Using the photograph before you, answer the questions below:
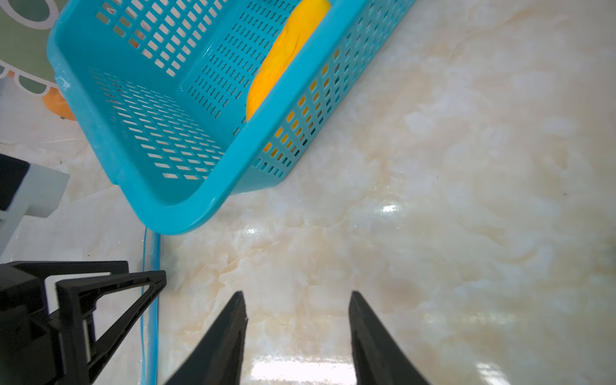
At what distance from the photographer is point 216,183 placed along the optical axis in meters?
0.097

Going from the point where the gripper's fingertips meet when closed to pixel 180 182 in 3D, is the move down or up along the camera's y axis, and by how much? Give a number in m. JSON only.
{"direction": "up", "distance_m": 0.052}

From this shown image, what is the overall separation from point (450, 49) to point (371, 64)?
0.060 meters

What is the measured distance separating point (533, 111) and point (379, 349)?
18.2 centimetres

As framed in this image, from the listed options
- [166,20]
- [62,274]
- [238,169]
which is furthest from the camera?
[166,20]

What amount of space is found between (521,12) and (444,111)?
0.282 feet

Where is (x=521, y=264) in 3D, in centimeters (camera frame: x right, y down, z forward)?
(13.5, 4.5, 13.2)

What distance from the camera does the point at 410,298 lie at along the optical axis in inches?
5.79

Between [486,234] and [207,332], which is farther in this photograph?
[486,234]

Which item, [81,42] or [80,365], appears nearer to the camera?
[80,365]

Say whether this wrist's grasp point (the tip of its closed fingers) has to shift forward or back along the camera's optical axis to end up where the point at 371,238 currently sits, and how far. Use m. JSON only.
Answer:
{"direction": "forward", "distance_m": 0.069}

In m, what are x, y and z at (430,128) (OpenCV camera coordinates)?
(0.099, -0.040, 0.165)

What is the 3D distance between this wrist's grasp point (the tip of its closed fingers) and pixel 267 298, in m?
0.101

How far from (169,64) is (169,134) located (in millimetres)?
136

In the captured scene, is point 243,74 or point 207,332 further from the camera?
point 243,74

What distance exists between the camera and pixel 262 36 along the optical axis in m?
0.244

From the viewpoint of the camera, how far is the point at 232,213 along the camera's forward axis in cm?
21.4

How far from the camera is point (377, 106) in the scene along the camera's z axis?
182 mm

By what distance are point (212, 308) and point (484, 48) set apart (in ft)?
0.994

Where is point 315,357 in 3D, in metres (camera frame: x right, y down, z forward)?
(0.011, 0.120, 0.160)

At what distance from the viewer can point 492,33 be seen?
0.535 ft

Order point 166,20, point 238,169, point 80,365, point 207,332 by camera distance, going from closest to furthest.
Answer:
point 207,332 → point 238,169 → point 80,365 → point 166,20

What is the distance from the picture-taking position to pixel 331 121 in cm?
19.5

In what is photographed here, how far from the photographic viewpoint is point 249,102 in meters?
0.174

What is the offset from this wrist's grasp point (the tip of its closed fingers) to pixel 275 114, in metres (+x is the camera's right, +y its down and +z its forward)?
(-0.013, -0.081, 0.004)

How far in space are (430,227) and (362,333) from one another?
10.5cm

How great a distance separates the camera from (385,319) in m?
0.150
